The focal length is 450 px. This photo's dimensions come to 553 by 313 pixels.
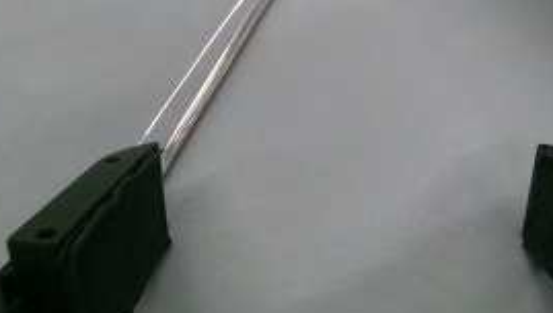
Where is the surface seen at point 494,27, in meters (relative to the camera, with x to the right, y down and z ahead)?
(0.061, -0.036, 0.120)

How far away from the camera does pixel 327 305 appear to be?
9.4 centimetres

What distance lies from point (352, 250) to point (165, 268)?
40 mm

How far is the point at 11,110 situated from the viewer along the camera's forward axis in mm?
120

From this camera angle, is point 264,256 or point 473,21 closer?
point 264,256

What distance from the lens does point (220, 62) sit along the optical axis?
12.1 centimetres

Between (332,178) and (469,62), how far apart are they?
0.050 m

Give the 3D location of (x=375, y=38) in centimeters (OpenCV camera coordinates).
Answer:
(2.7, -3.3, 12.1)

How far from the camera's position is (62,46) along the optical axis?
5.02 inches

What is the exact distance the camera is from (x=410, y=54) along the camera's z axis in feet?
0.388

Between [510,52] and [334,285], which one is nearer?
[334,285]

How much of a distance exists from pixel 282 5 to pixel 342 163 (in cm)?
5.2

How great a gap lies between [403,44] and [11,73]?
107 millimetres

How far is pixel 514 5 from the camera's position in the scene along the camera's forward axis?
12.3 cm

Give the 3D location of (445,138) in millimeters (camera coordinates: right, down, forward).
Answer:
(42, -4, 107)

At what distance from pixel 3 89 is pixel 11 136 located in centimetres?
1.6

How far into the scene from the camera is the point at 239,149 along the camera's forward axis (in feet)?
0.361

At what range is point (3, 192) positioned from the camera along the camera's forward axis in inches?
4.34

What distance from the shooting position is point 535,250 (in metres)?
0.083

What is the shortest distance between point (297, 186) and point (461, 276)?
0.135ft

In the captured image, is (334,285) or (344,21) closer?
(334,285)
